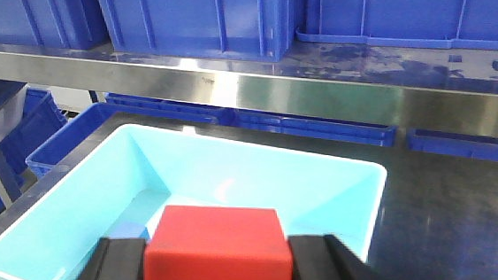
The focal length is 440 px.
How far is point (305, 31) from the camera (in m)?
0.73
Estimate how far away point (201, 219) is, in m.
0.12
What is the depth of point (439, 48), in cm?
64.7
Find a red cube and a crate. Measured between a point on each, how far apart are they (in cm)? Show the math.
Red cube: pixel (218, 262), depth ≈ 9.7 cm
Crate: pixel (188, 2), depth ≈ 66.9 cm
Gap in the image plane ≈ 25.0 cm
Depth gap = 66.9 − 9.7 = 57.2 cm
Straight-line distance = √(gap in the image plane² + depth gap²) = √(25.0² + 57.2²) = 62.4 cm
